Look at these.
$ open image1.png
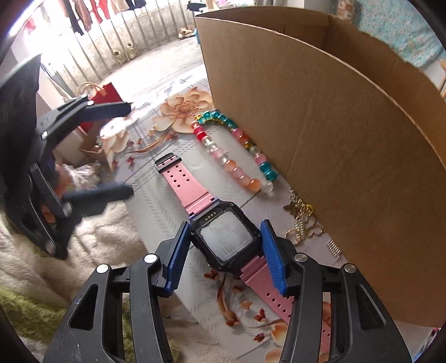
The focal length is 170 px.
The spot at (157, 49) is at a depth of 155.5 centimeters.
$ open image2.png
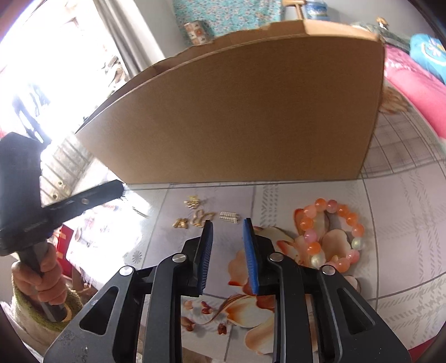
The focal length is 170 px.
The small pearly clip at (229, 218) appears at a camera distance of 14.4 centimeters.
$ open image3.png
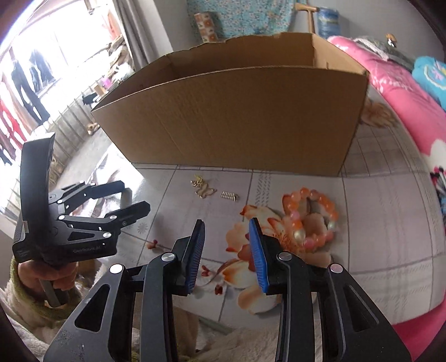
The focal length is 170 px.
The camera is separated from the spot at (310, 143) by 13.2 centimeters.
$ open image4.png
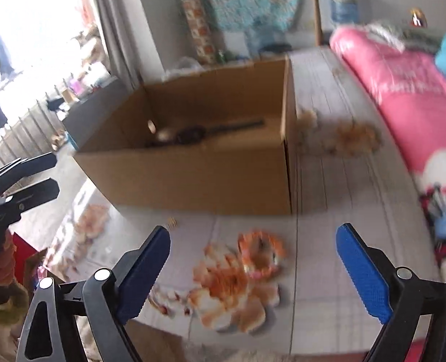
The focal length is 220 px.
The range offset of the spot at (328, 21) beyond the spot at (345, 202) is 122.3 centimeters.
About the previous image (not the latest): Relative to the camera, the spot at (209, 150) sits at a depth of 17.9 centimeters.
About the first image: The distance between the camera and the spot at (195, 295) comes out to 12.3 centimeters.
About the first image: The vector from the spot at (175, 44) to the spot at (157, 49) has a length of 24.4 centimeters.
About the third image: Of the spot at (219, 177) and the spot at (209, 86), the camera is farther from the spot at (219, 177).
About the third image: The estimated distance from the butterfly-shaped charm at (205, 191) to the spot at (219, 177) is 2.3 centimeters.
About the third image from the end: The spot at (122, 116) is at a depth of 11.0 centimeters.
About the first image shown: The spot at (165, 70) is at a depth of 119.3 centimeters.
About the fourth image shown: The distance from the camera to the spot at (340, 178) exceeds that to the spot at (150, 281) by 14.9 centimeters.
